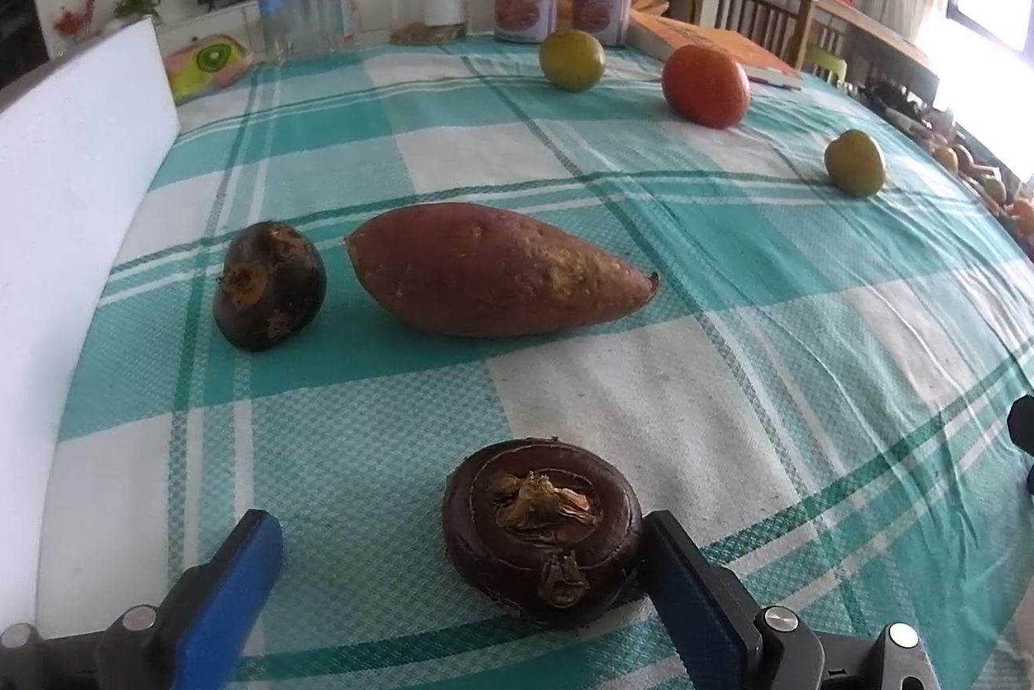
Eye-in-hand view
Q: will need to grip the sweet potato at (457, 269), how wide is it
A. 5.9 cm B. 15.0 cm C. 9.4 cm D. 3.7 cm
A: D.
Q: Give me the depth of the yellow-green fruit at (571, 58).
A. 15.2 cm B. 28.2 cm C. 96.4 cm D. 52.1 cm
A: B.
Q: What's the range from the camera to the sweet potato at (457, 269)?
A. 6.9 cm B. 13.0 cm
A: B.
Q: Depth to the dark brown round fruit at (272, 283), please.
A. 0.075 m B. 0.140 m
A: B.
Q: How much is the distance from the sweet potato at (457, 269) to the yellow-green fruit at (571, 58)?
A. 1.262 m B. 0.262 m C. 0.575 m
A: B.
